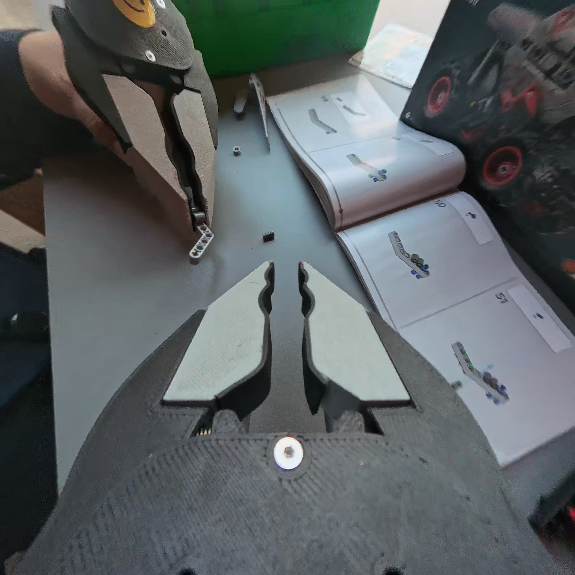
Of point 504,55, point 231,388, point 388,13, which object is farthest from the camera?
point 388,13

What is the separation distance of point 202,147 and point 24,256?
0.300m

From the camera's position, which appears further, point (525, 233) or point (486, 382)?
point (525, 233)

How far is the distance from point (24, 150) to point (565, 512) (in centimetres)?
48.3

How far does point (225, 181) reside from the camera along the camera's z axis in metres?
0.235

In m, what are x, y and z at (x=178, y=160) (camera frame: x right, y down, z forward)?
(-0.090, -0.105, 0.199)

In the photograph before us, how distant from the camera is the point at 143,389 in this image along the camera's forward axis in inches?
2.60

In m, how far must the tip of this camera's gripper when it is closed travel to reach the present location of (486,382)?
0.161

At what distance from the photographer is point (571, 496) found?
0.434 ft

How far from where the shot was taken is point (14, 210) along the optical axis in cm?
81.6

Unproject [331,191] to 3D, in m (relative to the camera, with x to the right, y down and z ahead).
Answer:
(0.036, -0.078, 0.196)

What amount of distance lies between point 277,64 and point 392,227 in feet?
0.853

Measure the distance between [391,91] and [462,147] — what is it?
131 millimetres

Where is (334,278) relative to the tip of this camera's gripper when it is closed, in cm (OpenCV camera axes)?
(3.9, 0.7, 4.6)

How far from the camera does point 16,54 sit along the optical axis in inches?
6.87

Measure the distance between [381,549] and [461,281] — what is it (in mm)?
204

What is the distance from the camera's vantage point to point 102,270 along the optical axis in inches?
7.88

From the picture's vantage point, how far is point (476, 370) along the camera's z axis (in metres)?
0.171

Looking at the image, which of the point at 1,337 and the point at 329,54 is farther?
the point at 329,54

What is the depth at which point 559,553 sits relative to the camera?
13.7cm

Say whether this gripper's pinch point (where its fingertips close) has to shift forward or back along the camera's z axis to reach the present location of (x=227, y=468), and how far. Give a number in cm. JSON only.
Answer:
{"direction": "back", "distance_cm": 10.5}

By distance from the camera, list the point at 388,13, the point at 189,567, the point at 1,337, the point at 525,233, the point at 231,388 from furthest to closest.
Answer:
the point at 388,13 → the point at 1,337 → the point at 525,233 → the point at 231,388 → the point at 189,567

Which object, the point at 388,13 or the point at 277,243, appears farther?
the point at 388,13

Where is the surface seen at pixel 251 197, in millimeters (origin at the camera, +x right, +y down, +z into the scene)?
(-34, -85, 228)

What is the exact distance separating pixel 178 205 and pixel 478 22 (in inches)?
9.77

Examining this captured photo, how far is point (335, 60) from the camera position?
0.305 metres

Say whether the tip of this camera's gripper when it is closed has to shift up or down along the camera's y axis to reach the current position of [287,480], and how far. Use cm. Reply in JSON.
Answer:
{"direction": "down", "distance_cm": 5.1}
